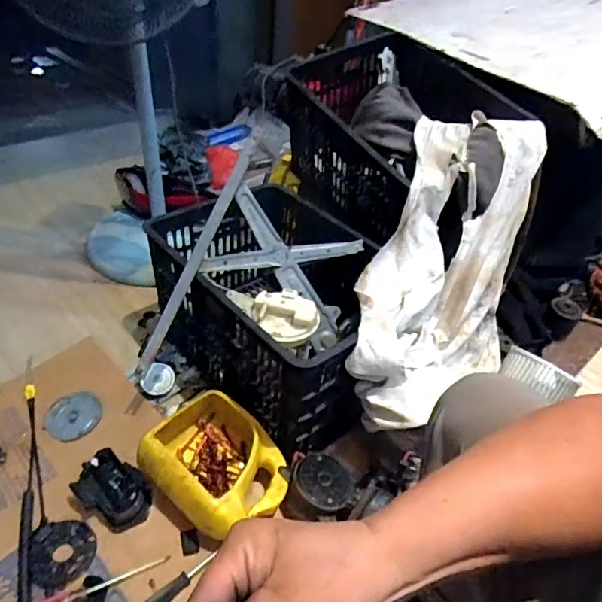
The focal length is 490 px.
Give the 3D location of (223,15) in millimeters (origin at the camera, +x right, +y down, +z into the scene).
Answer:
(-280, -1026, 1752)

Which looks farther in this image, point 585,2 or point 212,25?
point 212,25

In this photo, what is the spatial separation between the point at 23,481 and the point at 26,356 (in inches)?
12.16

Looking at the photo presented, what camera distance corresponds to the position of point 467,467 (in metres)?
0.312

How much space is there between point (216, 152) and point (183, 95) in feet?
2.194

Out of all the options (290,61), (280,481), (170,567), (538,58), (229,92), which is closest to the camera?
(170,567)

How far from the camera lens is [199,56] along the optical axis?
1.879m

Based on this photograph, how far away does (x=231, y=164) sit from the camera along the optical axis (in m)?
1.512

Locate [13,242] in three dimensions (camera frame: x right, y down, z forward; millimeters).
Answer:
(-822, -167, 1392)

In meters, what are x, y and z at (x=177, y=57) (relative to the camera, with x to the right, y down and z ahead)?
(-0.476, -0.942, 1.885)

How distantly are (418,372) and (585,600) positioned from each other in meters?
0.481

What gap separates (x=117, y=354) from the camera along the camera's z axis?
1.108 m

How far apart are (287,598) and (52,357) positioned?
0.930 meters

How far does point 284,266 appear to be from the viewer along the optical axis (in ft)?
2.993

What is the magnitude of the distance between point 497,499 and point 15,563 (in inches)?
29.70

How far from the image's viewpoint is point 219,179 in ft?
4.727

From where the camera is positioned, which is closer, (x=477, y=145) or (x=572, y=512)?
(x=572, y=512)

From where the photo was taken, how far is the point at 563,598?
0.351 m

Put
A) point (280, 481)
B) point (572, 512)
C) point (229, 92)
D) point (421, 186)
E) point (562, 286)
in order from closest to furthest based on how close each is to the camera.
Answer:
point (572, 512) < point (280, 481) < point (421, 186) < point (562, 286) < point (229, 92)

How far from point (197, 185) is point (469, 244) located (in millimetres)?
786

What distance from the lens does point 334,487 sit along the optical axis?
0.794m

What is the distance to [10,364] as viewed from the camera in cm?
101.5

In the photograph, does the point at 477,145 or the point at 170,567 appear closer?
the point at 170,567
